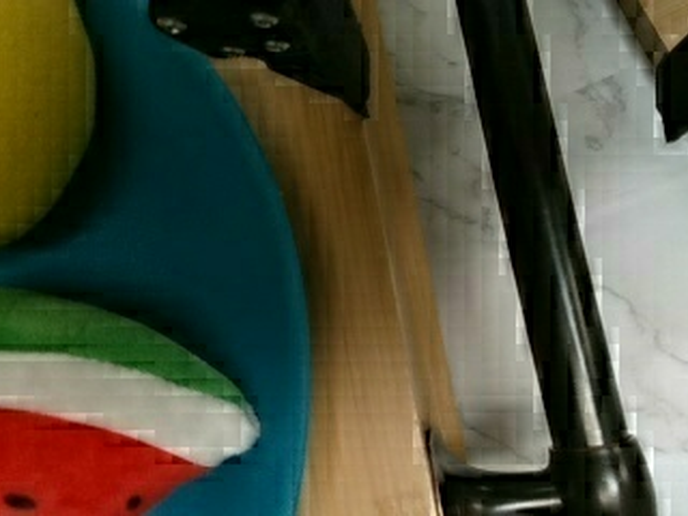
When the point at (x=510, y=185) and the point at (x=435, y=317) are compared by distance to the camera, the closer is the point at (x=510, y=185).
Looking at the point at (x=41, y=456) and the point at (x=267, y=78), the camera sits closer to the point at (x=41, y=456).
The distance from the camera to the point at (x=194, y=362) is 14.5 cm.
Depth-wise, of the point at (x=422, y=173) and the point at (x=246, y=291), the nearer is the point at (x=246, y=291).
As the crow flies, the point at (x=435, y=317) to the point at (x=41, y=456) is 18.4 cm.
